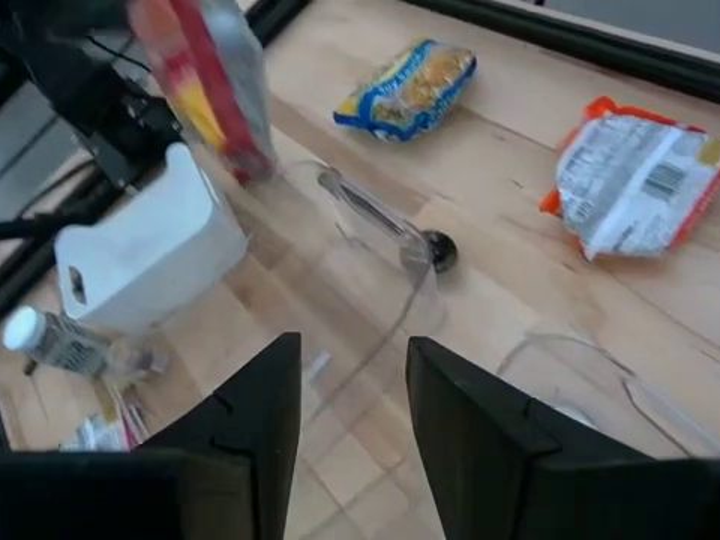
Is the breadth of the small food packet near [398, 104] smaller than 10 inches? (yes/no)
Yes
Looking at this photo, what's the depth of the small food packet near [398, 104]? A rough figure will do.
Its depth is about 48 centimeters.
